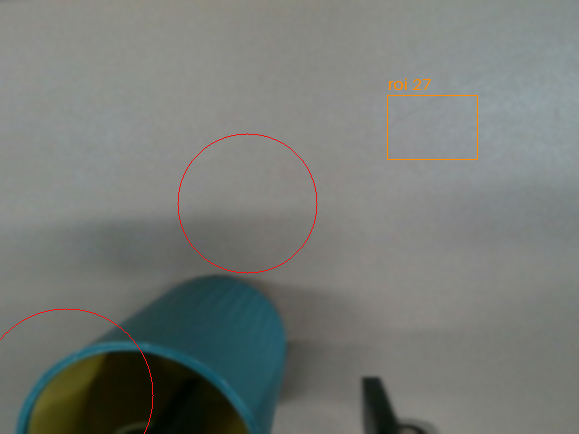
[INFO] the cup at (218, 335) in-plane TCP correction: Left 2.3 cm; up 2.9 cm.
